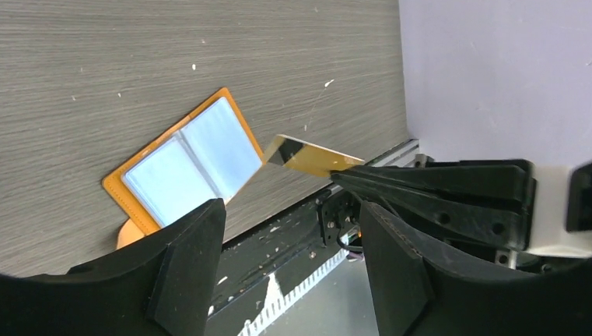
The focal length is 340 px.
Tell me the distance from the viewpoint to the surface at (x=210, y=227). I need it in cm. 12.8 cm
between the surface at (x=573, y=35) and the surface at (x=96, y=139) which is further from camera the surface at (x=573, y=35)
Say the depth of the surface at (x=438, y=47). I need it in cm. 69.1 cm
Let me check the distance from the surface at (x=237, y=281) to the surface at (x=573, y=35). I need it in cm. 66.2 cm
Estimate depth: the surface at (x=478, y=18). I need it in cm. 63.3 cm
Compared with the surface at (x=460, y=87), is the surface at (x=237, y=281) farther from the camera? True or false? false
